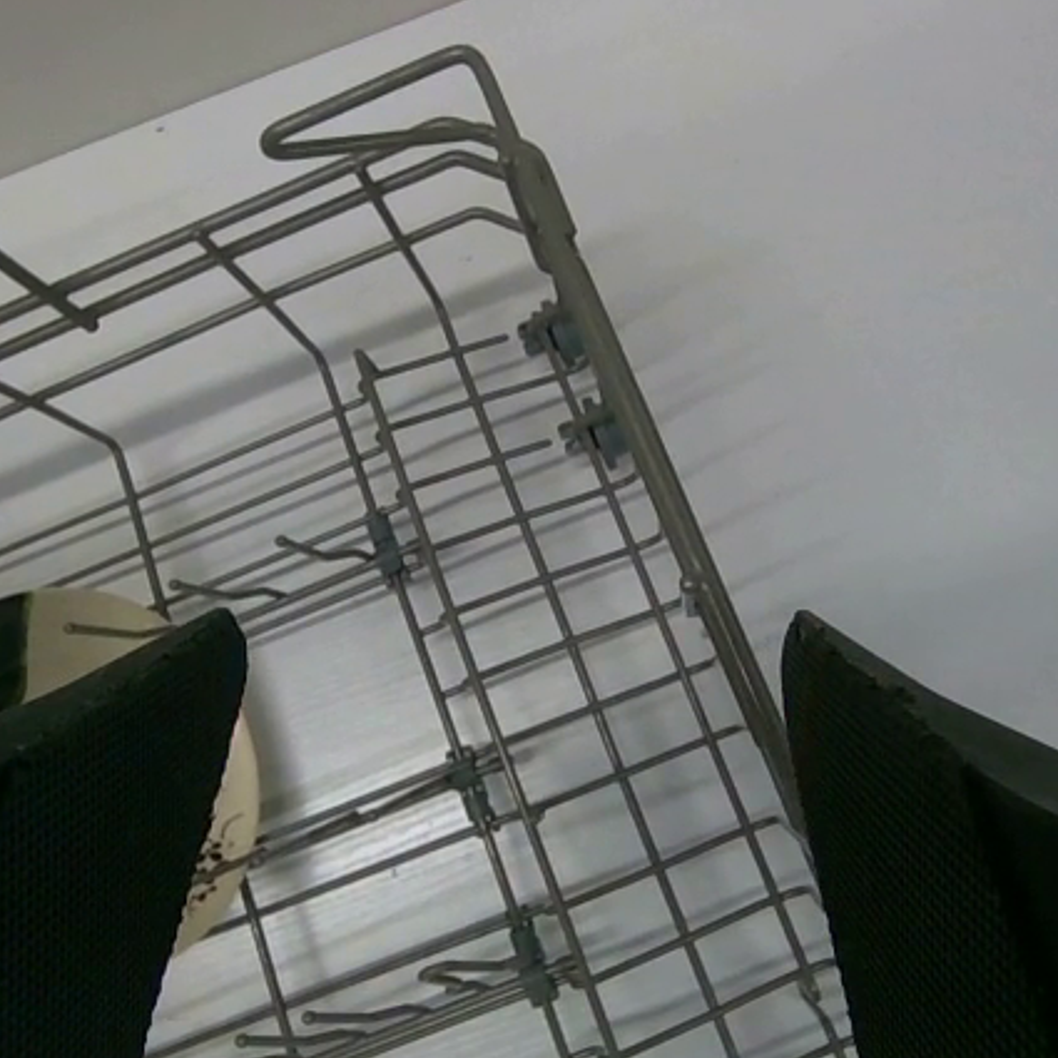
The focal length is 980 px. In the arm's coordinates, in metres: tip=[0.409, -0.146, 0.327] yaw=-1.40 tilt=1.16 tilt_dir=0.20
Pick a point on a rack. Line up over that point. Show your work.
Rack: pixel (531, 855)
Where the gripper would land: (576, 741)
Error right in the picture ≈ -0.020 m
Error up in the picture ≈ -0.050 m
Picture right, in the arm's axes = (cos(yaw), sin(yaw)) = (cos(-1.40), sin(-1.40)) = (0.170, -0.985)
Picture up, in the arm's axes = (-sin(yaw), cos(yaw)) = (0.985, 0.170)
Move = error right × picture right + error up × picture up = -0.020 × (0.170, -0.985) + (-0.050) × (0.985, 0.170) = (-0.053, 0.011) m
Goal = tip + move = (0.409, -0.146) + (-0.053, 0.011) = (0.356, -0.135) m
Distance to move = √((-0.053)² + 0.011²) = 0.054 m
Lined up to begin with (within 0.02 m)? 0.054 ≥ 0.02, so no
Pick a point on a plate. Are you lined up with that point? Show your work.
Plate: pixel (33, 643)
Where the gripper would land: (576, 741)
Error right in the picture ≈ -0.202 m
Error up in the picture ≈ 0.028 m
Picture right, in the arm's axes = (cos(yaw), sin(yaw)) = (cos(-1.40), sin(-1.40)) = (0.170, -0.985)
Picture up, in the arm's axes = (-sin(yaw), cos(yaw)) = (0.985, 0.170)
Move = error right × picture right + error up × picture up = -0.202 × (0.170, -0.985) + 0.028 × (0.985, 0.170) = (-0.007, 0.204) m
Goal = tip + move = (0.409, -0.146) + (-0.007, 0.204) = (0.402, 0.058) m
Distance to move = √((-0.007)² + 0.204²) = 0.204 m
Lined up (within 0.02 m)? 0.204 ≥ 0.02, so no
